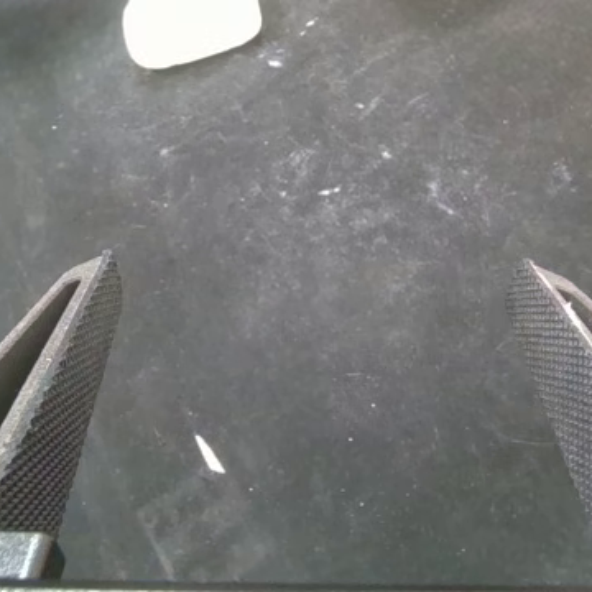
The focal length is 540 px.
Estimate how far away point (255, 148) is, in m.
0.311
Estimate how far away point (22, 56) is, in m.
0.384
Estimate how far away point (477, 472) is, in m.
0.228
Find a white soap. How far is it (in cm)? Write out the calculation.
Position in the image: (181, 32)
Edge pixels: (124, 34), (257, 34)
Span in pixels = 257 - 124 = 133 px
Physical span ~ 8.6 cm
Depth = focal length * physical span / span in pixels = 540 * 8.6 / 133 = 34.9 cm
